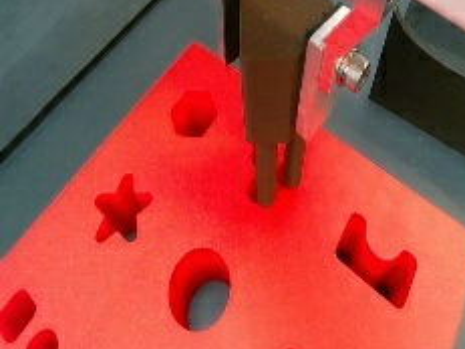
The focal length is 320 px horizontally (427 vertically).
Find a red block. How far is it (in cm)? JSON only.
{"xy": [89, 309], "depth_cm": 17.5}
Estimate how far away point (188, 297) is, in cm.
20.8
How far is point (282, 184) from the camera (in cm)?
20.2
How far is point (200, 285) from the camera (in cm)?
21.7
